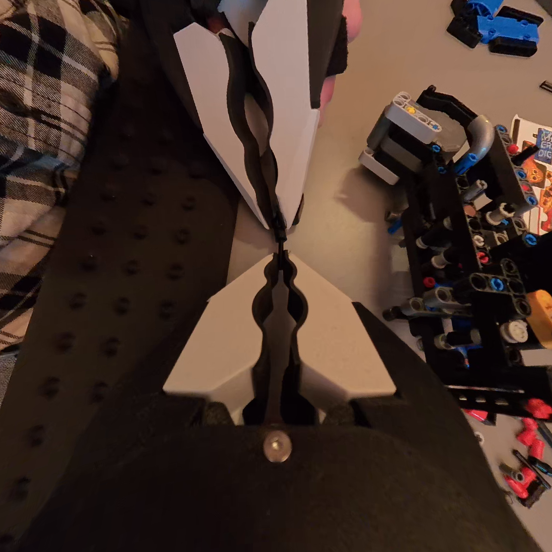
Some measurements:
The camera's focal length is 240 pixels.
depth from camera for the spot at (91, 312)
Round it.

Maybe 13 centimetres.

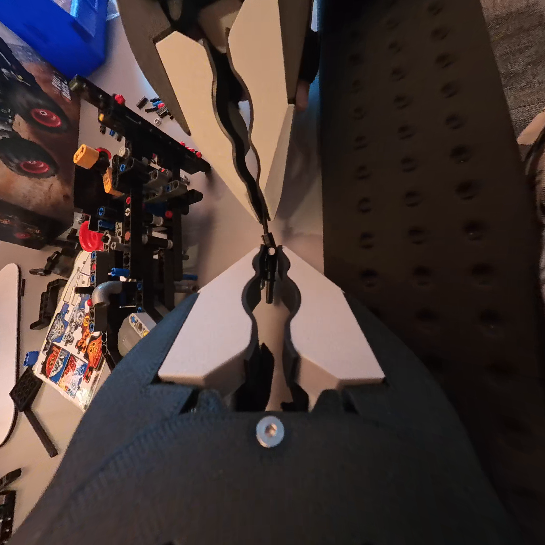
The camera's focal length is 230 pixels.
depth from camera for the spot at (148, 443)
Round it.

Maybe 5 centimetres.

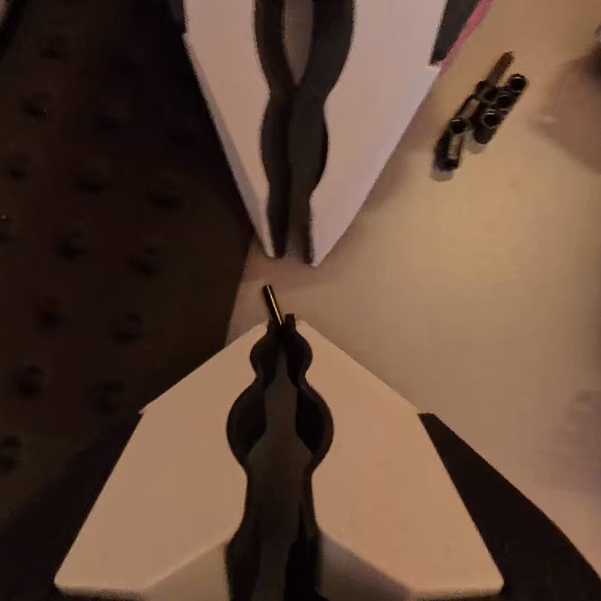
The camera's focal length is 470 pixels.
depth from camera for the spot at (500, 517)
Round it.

Maybe 7 centimetres.

